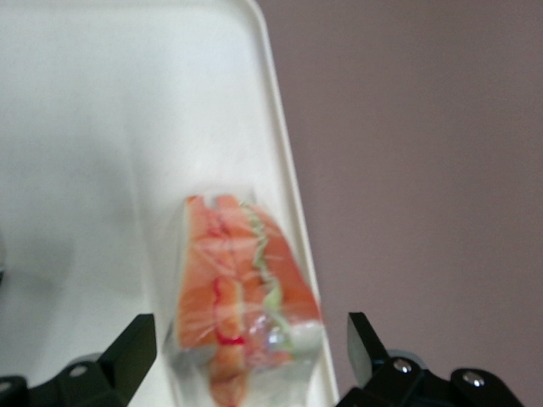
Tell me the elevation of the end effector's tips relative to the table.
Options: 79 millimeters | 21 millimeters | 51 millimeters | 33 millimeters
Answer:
51 millimeters
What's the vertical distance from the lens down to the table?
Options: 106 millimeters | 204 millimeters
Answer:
204 millimeters
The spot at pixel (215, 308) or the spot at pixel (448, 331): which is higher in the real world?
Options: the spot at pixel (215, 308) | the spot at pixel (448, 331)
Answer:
the spot at pixel (215, 308)
